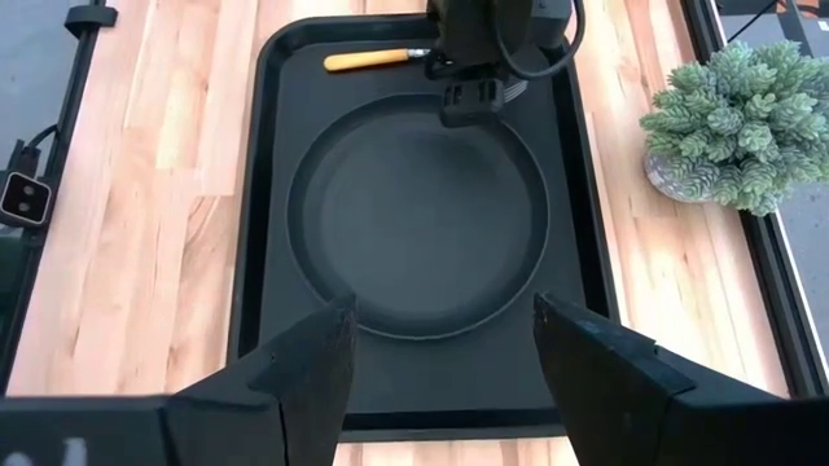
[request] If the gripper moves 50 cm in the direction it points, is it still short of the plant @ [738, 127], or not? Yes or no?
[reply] No
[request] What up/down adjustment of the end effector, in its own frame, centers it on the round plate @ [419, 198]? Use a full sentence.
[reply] The gripper's vertical error to the round plate @ [419, 198], expressed in its own frame, is 0.06 m down.
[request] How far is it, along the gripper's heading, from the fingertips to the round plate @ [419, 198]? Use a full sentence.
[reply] Along the gripper's pointing direction, the round plate @ [419, 198] lies ahead of the fingertips by 0.32 m.
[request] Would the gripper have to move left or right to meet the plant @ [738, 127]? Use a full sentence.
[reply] The plant @ [738, 127] is positioned to the gripper's right.
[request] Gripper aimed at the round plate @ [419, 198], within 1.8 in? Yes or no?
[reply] No
